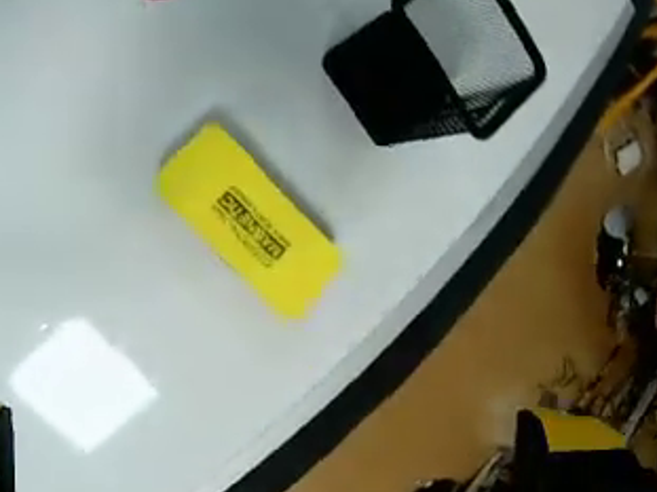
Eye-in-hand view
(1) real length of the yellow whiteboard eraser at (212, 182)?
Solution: 11.0 cm.
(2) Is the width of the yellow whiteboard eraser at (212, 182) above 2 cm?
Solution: Yes.
